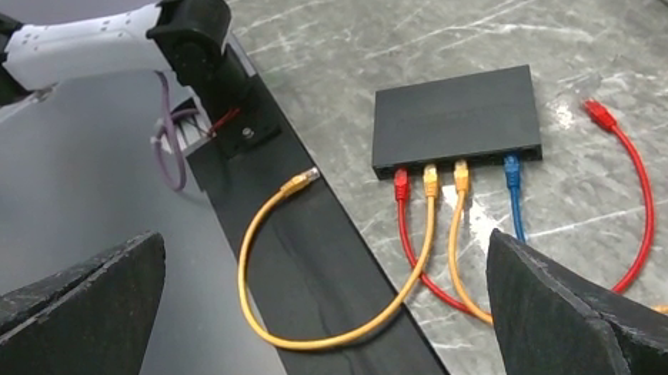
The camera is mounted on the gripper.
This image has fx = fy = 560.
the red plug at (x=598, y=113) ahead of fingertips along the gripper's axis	29.3 cm.
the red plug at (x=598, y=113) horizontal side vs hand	Right.
